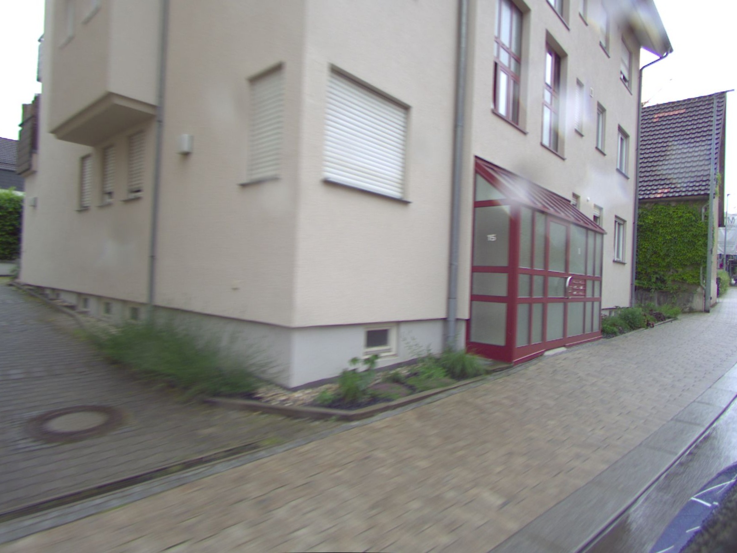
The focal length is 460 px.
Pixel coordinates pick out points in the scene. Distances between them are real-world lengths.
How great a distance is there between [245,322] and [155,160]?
3165 millimetres

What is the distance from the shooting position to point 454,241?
6873 millimetres

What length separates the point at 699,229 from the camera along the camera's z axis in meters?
18.7

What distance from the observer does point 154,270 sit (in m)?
6.77

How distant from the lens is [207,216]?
19.1 feet

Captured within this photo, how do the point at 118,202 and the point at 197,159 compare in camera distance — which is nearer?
the point at 197,159

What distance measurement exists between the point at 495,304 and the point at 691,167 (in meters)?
18.2

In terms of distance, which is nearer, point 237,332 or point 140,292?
point 237,332

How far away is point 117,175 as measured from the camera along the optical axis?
788 centimetres

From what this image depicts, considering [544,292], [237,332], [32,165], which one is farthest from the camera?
[32,165]

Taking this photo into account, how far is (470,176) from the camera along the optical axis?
6936 mm

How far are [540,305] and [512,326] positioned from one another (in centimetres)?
86

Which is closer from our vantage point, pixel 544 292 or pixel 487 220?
pixel 487 220

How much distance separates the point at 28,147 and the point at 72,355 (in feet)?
29.1

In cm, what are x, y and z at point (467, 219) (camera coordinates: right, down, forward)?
(148, -82, 697)

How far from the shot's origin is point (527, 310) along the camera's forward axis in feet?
22.6

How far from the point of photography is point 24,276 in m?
12.1

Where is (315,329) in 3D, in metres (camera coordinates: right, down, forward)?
(-0.58, 0.56, 4.95)

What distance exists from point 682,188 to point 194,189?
2008 centimetres

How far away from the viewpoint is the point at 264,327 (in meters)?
5.07

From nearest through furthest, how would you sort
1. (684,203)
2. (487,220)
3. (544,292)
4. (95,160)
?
(487,220), (544,292), (95,160), (684,203)

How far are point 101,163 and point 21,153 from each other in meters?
5.82

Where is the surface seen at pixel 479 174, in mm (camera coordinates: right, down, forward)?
(1707, -1510, 7167)
